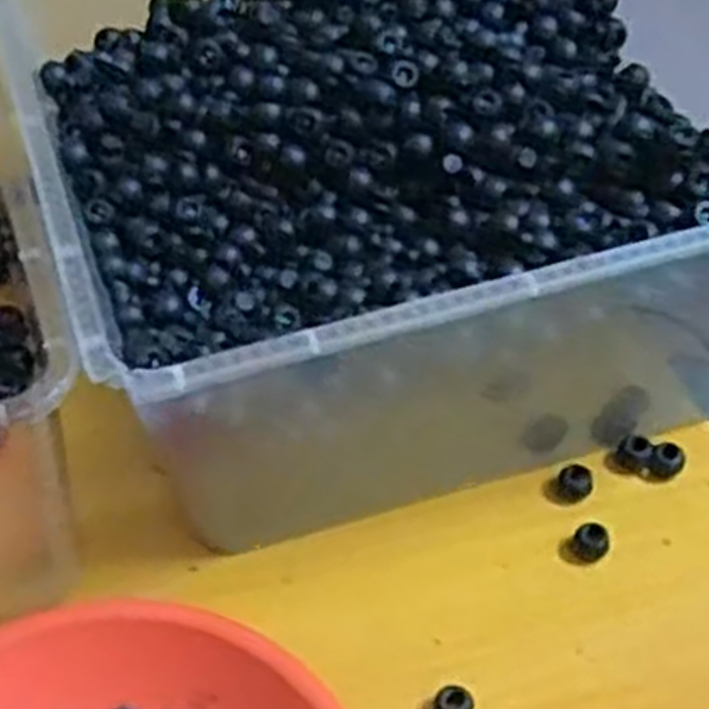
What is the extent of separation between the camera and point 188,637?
0.457 metres

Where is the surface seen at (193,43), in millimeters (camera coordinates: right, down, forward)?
(-75, -143, 574)

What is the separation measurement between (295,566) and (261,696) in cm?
7.3

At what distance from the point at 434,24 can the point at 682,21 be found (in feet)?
0.368

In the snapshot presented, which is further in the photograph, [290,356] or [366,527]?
[366,527]

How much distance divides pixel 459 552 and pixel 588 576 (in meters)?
0.055

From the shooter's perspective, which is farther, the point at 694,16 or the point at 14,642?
the point at 694,16

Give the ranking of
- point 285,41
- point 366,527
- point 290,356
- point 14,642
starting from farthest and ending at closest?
point 285,41
point 366,527
point 14,642
point 290,356

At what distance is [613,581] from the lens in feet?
1.597

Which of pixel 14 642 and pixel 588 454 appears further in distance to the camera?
pixel 588 454

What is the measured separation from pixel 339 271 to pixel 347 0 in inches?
5.70

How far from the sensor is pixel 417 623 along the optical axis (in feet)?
1.570

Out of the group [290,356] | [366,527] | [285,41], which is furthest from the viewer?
[285,41]

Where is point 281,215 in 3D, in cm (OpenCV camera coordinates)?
(-3.4, -6.2, 55.9)

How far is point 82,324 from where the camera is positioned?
0.395m

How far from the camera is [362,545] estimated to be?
50.8 cm

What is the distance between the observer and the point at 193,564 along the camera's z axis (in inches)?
19.45

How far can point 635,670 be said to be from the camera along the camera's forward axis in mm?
461

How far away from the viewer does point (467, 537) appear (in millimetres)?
509

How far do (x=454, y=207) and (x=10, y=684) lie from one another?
0.900ft

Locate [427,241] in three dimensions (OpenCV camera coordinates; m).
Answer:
(0.032, -0.049, 0.539)

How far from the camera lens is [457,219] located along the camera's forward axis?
53.2 centimetres

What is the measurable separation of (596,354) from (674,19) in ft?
0.599
